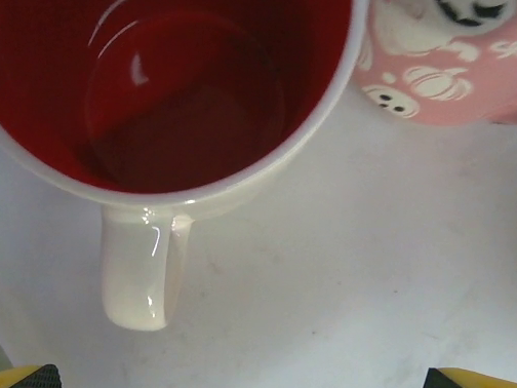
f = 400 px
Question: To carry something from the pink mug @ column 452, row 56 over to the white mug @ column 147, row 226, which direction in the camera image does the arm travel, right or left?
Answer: Left.

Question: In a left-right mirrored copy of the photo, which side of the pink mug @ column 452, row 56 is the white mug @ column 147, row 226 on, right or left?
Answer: Right.

